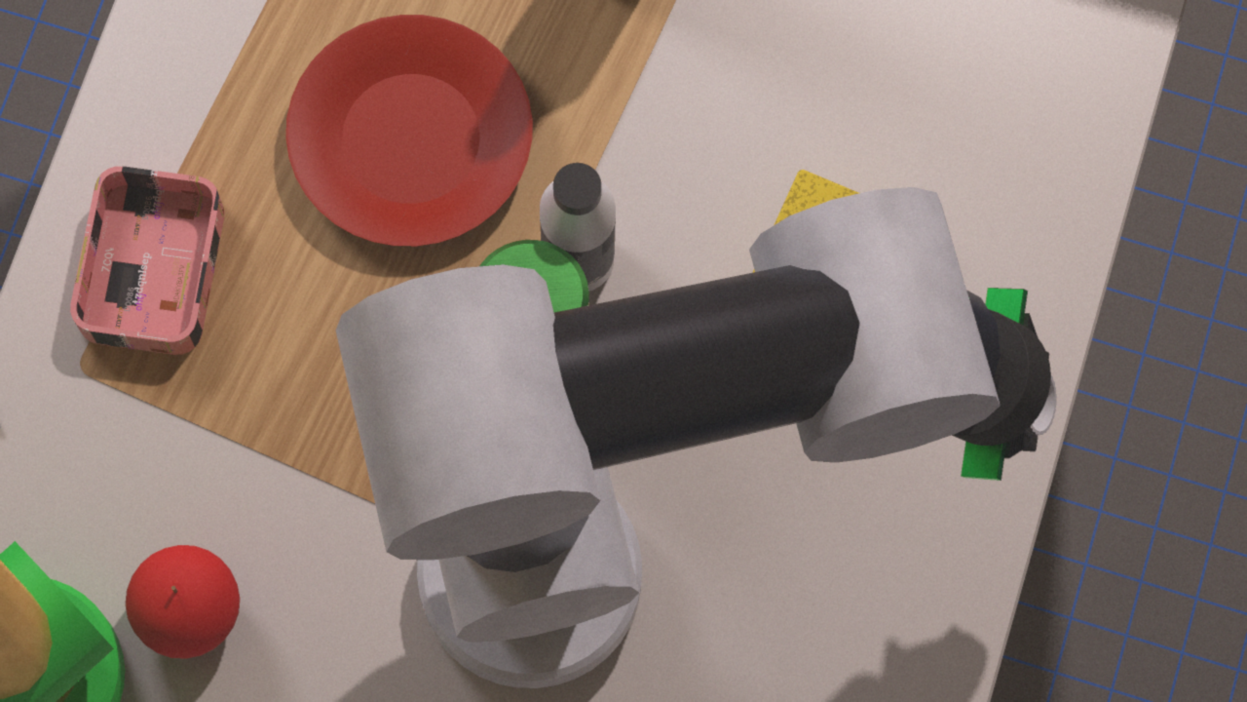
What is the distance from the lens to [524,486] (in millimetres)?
1399

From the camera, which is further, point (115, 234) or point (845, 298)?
point (115, 234)

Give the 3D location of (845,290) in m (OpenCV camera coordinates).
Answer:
(0.116, -0.032, 1.531)

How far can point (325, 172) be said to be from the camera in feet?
6.356

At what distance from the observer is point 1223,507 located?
285.1 cm

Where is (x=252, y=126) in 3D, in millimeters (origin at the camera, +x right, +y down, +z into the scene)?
(-248, -150, 1958)

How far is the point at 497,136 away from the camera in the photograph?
194.8 cm

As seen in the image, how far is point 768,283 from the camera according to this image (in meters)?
1.522

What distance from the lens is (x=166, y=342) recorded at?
1.887m

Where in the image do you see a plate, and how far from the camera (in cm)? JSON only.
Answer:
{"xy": [409, 130], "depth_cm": 195.4}

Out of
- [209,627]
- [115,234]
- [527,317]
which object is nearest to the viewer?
[527,317]

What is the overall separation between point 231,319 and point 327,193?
0.104 meters

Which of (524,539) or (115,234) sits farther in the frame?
(115,234)

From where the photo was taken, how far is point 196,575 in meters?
1.810

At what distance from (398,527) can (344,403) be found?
0.499 m

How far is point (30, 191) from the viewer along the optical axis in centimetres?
292.7

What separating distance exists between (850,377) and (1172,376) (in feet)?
4.686

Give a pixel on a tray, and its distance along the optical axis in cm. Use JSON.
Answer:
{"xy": [147, 260], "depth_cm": 192.8}

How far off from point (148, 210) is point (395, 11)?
0.215m
